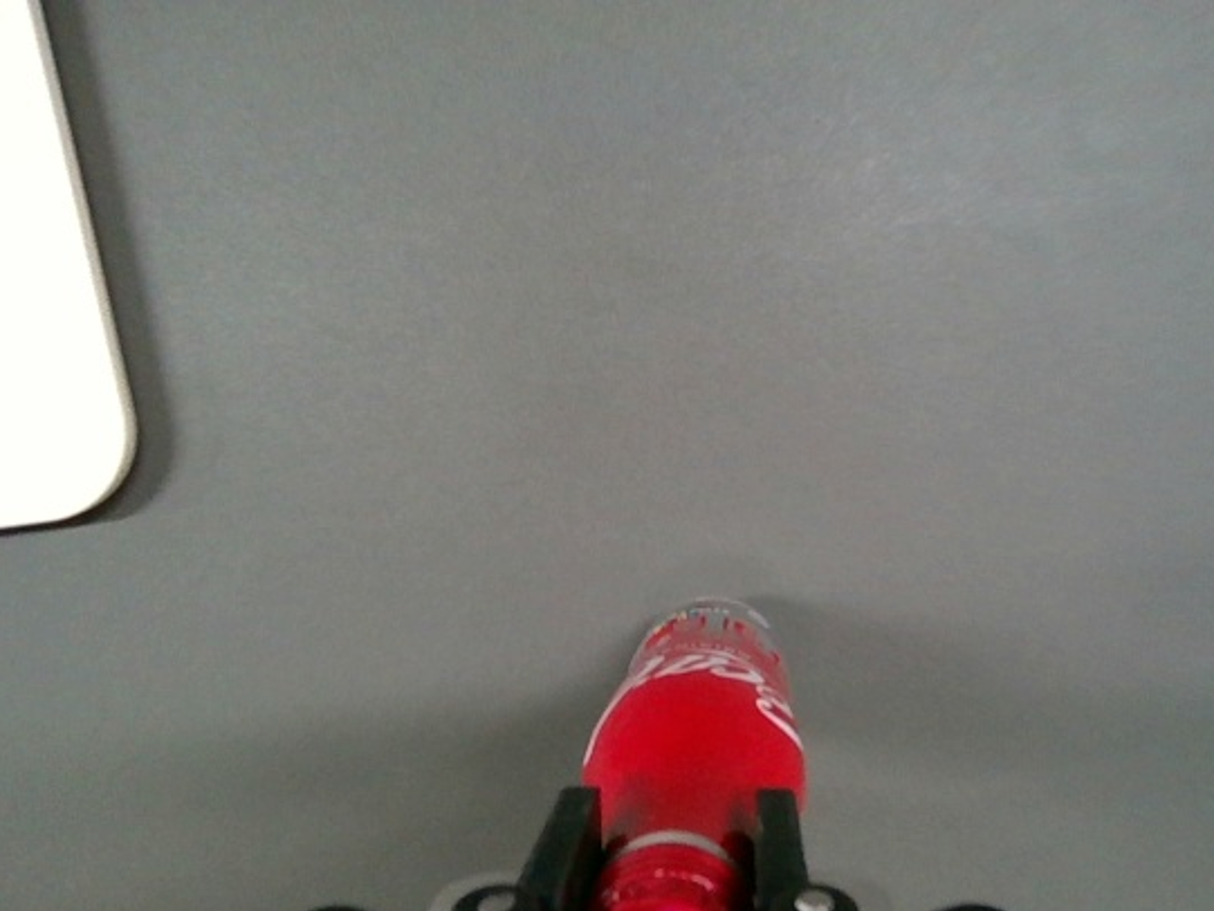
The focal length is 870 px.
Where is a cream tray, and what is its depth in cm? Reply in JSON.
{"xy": [48, 337], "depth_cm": 31.1}
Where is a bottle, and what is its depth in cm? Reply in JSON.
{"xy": [696, 721], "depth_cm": 17.4}
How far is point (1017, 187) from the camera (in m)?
0.314
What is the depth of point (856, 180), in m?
0.313
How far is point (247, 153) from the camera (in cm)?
30.8
